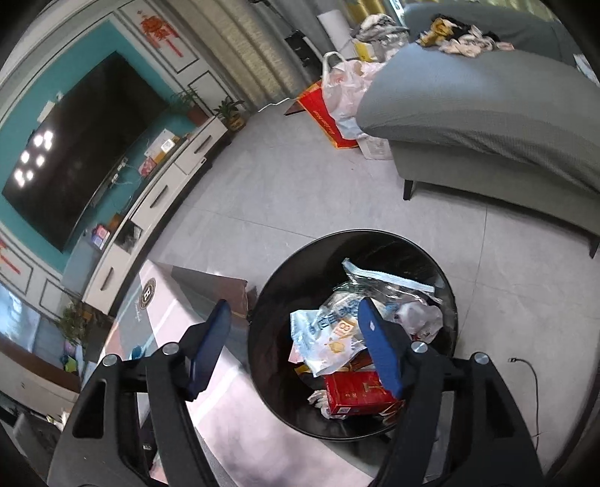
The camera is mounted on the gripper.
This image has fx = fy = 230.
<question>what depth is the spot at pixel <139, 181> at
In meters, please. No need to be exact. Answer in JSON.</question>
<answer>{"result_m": 1.68}</answer>
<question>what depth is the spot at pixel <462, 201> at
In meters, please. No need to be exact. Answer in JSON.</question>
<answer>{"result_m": 0.61}</answer>
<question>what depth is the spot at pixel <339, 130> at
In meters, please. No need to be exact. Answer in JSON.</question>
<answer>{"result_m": 0.87}</answer>
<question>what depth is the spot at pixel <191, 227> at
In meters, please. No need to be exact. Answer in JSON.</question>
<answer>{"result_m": 1.46}</answer>
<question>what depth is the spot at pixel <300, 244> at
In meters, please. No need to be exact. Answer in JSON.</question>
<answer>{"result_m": 0.87}</answer>
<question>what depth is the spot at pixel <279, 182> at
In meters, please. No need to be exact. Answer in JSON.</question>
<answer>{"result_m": 1.19}</answer>
